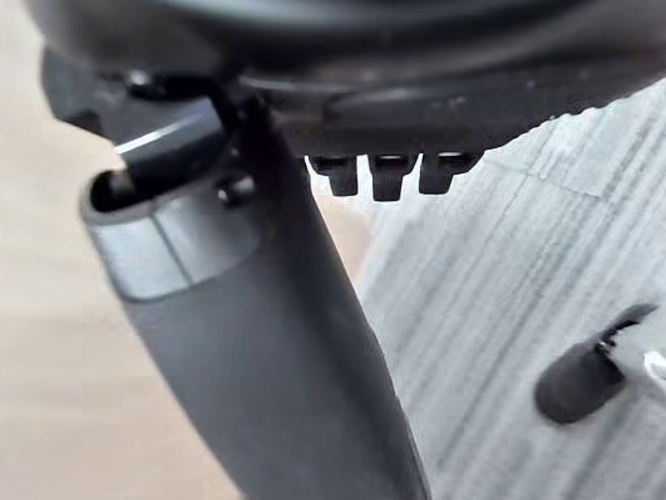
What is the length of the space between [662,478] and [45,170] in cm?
68.8

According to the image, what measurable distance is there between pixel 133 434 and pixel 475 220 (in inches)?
20.91

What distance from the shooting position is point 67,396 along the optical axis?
275 millimetres

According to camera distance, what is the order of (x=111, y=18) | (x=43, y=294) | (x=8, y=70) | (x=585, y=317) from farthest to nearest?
1. (x=585, y=317)
2. (x=43, y=294)
3. (x=8, y=70)
4. (x=111, y=18)

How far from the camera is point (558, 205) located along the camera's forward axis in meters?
0.556

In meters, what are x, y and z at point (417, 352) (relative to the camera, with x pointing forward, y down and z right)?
(0.619, 0.165, 0.138)

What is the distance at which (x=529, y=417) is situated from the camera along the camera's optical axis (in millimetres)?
529

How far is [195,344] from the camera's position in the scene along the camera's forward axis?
6.1cm

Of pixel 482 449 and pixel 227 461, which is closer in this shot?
pixel 227 461

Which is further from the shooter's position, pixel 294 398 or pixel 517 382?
pixel 517 382

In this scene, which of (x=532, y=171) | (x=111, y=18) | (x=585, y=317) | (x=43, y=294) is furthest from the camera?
(x=532, y=171)

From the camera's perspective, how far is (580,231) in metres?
0.537

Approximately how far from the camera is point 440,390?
591 mm

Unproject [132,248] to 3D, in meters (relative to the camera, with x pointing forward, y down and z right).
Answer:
(0.055, 0.000, -0.029)

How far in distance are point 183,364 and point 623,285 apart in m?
0.603

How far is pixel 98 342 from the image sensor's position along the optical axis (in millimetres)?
285

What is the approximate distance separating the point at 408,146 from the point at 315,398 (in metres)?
0.053

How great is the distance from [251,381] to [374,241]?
0.633 metres

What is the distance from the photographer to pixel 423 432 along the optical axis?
0.594 meters

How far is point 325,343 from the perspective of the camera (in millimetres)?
66

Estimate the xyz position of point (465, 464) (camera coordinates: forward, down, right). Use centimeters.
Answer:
(55.8, 30.9, 19.3)

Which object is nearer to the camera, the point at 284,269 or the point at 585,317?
the point at 284,269

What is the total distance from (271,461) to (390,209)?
635mm
